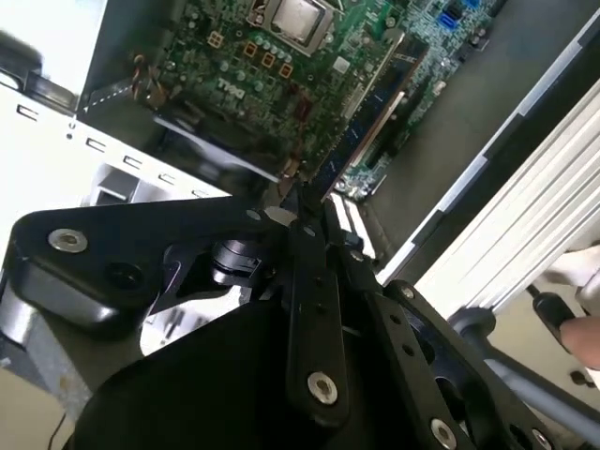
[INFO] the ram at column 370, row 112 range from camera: 15.1 cm
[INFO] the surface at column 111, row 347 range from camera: 6.6 cm
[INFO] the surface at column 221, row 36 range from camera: 33.2 cm
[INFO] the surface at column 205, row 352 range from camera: 6.9 cm
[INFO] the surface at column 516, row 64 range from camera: 27.2 cm
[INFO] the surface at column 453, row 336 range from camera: 10.1 cm
